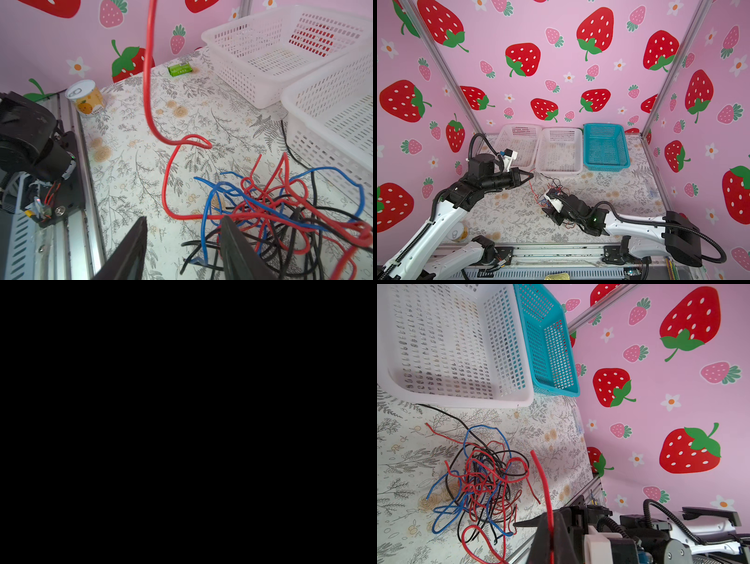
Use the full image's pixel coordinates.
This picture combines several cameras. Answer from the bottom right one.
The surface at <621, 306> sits 722 millimeters from the camera.
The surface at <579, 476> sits 678 millimeters from the camera.
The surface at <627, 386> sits 728 millimeters from the camera.
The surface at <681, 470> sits 645 millimeters from the camera.
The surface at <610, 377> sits 767 millimeters from the camera.
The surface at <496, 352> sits 410 millimeters from the camera.
